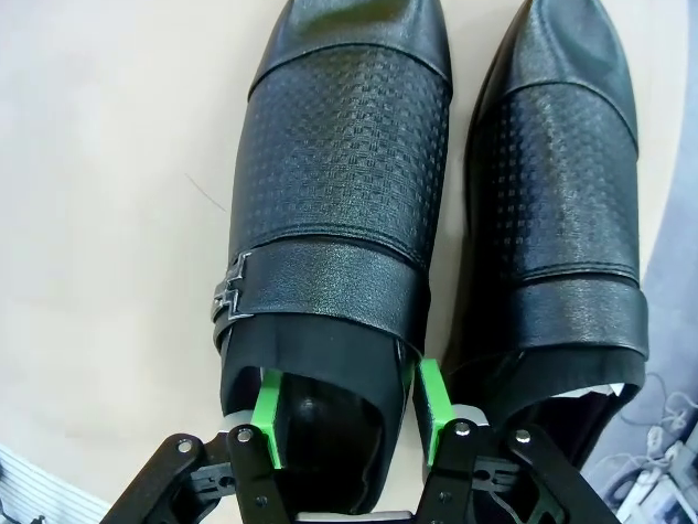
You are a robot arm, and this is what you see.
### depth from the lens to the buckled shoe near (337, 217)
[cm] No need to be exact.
Around 12 centimeters

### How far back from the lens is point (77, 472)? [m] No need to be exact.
Around 0.26 meters

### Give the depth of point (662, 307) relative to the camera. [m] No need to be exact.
Around 1.11 meters

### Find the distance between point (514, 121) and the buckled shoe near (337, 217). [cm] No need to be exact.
Around 8 centimeters

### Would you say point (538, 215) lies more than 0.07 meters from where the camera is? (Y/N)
Y

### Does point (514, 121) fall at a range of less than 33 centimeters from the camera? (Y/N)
Y

